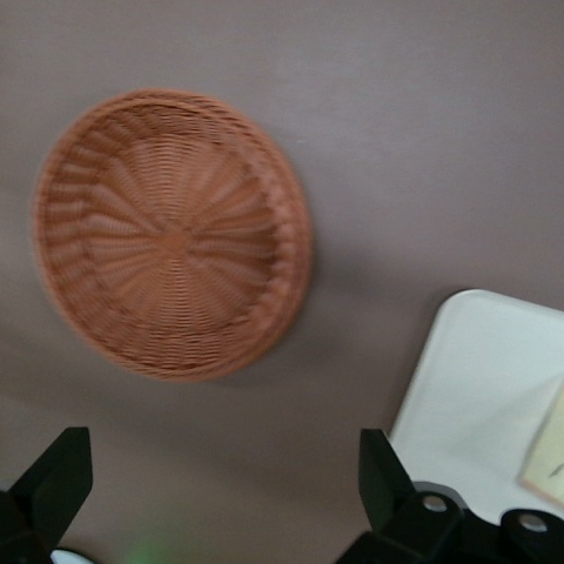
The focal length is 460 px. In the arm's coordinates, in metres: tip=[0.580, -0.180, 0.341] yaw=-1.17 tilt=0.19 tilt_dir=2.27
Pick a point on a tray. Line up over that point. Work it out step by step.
Tray: pixel (471, 376)
Where the gripper would land: (301, 278)
Gap right in the image ≈ 0.179 m
Gap up in the image ≈ -0.115 m
Image right, in the arm's axes = (cos(yaw), sin(yaw)) = (cos(-1.17), sin(-1.17)) = (0.390, -0.921)
Image up, in the arm's axes = (-sin(yaw), cos(yaw)) = (0.921, 0.390)
Move = gap right × image right + gap up × image up = 0.179 × (0.390, -0.921) + (-0.115) × (0.921, 0.390) = (-0.036, -0.210) m
Target = tip + move = (0.580, -0.180) + (-0.036, -0.210) = (0.544, -0.390) m
Distance to move = √((-0.036)² + (-0.210)²) = 0.213 m
Lined up already (within 0.02 m)? 0.213 ≥ 0.02, so no
